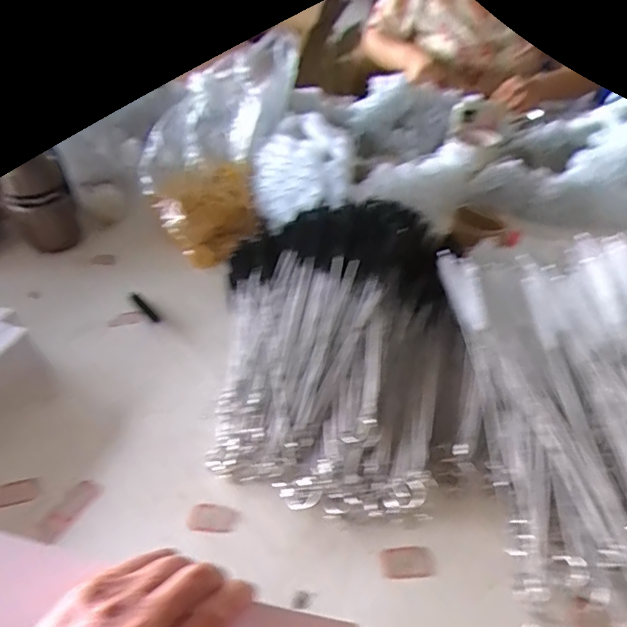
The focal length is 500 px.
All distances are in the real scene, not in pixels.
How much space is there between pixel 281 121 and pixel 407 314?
37.0cm

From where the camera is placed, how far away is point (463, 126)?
2.557 ft

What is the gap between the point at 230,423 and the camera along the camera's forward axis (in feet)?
1.450

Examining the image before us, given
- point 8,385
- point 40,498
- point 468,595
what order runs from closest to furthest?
point 468,595 < point 40,498 < point 8,385

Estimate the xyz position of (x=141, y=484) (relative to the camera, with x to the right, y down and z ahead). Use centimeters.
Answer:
(-15.2, 15.1, 43.8)

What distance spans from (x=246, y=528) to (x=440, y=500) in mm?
159

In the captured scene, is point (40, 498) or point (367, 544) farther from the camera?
point (40, 498)

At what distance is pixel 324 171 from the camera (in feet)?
2.015

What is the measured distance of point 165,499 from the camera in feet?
1.422

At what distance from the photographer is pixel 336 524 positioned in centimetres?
39.7

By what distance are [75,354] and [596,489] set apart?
0.541 m

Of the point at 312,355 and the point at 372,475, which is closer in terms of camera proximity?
the point at 372,475

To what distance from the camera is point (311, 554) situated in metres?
0.384

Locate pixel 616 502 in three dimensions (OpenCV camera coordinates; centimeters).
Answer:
(22.4, 14.0, 36.9)

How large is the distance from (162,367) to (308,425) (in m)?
0.196

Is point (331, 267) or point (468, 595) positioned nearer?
point (468, 595)

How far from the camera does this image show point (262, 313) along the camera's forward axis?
1.707ft

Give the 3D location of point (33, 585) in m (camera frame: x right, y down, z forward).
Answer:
(-0.190, 0.184, 0.336)

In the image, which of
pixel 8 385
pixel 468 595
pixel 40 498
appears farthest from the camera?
pixel 8 385

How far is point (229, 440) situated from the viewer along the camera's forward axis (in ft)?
1.393

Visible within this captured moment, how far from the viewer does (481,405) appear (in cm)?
43.7

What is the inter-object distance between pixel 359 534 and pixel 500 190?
524 millimetres

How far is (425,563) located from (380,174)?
44.6 centimetres
